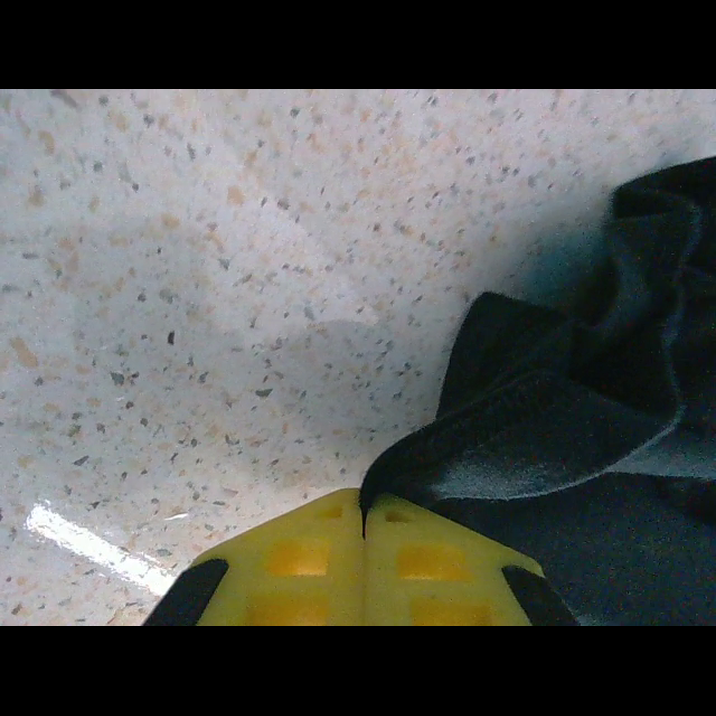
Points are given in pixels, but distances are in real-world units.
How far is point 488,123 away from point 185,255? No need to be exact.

4 in

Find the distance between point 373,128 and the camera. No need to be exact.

5 in

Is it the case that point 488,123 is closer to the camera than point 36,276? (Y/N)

N

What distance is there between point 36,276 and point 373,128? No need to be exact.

4 in

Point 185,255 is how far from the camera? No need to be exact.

4 in

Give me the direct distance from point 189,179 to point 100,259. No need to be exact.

1 in

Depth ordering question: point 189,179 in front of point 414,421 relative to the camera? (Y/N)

Y

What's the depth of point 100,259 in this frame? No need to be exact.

4 in

